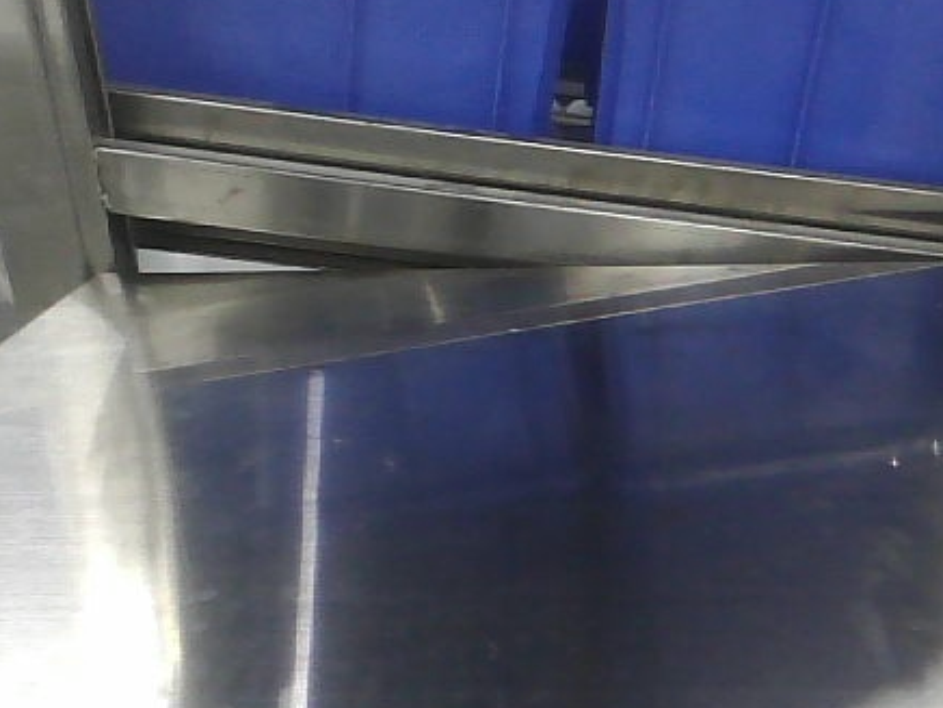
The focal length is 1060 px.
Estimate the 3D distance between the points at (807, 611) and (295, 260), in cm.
51.5
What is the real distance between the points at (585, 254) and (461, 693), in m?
0.42
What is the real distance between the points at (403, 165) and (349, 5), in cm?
11.7
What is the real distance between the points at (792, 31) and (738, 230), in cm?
13.1
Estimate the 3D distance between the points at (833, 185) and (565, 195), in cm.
17.7
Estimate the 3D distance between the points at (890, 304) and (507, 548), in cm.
47.3
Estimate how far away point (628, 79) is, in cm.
70.6
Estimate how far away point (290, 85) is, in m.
0.72
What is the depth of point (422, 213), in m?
0.66
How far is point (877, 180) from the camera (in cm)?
71.7
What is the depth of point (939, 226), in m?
0.70
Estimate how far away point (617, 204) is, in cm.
69.6
